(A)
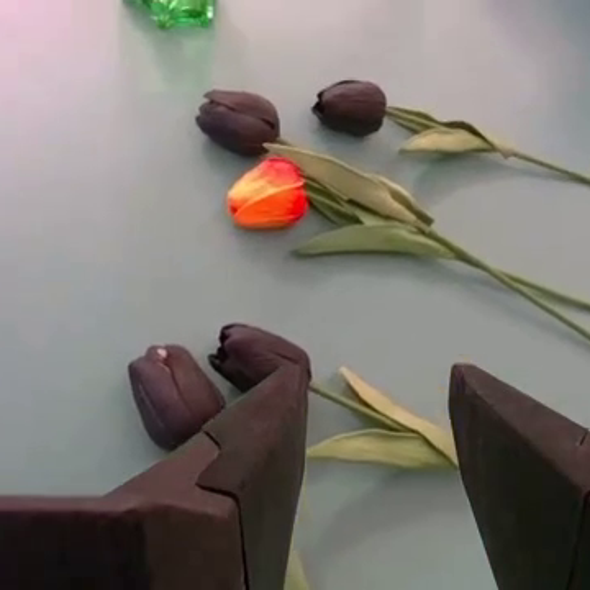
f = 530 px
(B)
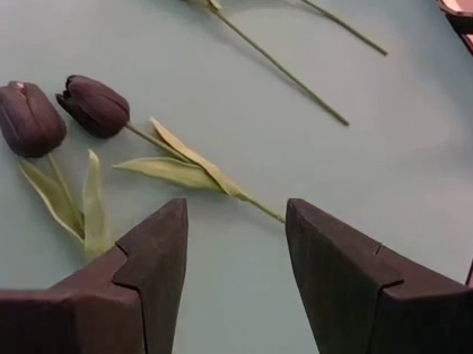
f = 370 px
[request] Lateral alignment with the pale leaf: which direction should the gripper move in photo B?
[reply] left
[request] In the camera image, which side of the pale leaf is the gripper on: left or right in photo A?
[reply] left
